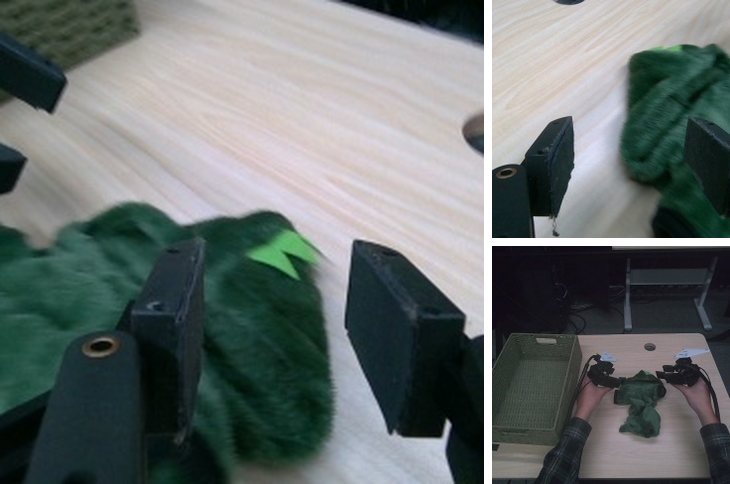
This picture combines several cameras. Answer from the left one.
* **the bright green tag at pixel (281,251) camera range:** 0.18 meters
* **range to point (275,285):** 0.17 meters
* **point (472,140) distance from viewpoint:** 0.27 meters
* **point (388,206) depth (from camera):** 0.24 meters
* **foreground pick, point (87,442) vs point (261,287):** Point (87,442)
